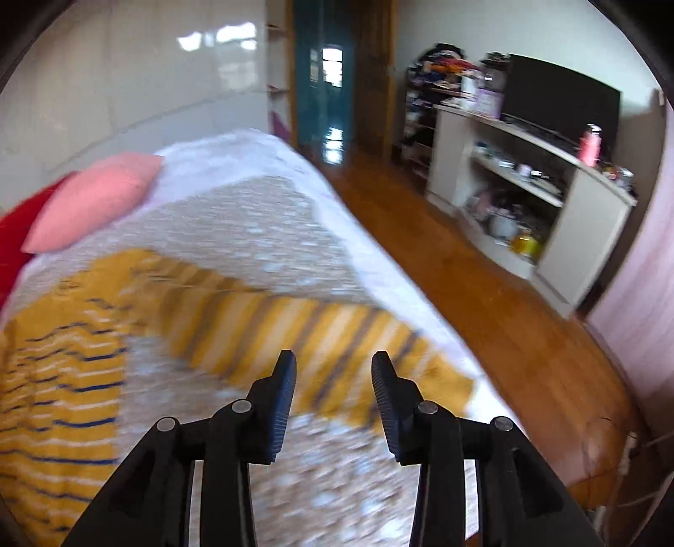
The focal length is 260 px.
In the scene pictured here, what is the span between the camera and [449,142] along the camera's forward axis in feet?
3.999

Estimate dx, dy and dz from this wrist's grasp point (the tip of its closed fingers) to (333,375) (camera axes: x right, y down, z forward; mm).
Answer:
(0, 40, 84)

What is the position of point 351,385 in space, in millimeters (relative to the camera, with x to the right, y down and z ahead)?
(16, 83, 207)

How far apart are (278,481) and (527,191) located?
161.9 centimetres

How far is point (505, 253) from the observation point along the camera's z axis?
112.9 centimetres

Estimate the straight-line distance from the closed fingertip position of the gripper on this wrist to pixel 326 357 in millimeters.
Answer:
96

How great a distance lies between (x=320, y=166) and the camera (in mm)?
2188

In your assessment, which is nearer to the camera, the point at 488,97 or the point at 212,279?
the point at 212,279

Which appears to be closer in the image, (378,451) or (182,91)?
(378,451)

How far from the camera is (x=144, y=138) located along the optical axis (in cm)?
135.5

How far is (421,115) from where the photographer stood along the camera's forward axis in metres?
1.619

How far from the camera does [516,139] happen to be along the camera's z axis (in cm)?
99.4

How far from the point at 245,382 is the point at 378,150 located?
264.8 cm

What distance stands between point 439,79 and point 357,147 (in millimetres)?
1474

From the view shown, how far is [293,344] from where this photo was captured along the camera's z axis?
0.734 feet

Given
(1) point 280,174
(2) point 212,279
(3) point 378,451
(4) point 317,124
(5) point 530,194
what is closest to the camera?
(3) point 378,451

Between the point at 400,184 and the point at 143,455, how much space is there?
2.135 m

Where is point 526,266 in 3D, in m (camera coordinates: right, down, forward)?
(0.982, -0.102, 1.045)

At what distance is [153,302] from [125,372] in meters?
0.089

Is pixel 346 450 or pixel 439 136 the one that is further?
pixel 439 136

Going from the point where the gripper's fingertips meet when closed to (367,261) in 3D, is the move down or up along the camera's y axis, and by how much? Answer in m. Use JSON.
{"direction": "up", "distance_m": 0.069}

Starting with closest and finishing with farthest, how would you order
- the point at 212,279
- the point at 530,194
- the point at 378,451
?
1. the point at 378,451
2. the point at 212,279
3. the point at 530,194

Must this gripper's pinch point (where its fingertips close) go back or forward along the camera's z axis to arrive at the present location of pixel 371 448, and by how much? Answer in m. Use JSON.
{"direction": "forward", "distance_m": 0.040}

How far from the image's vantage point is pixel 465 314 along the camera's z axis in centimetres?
99.3

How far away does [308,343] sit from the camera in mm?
225

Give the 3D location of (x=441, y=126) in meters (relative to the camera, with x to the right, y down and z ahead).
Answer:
(0.644, -0.942, 1.224)

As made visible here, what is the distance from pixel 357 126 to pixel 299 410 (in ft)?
10.222
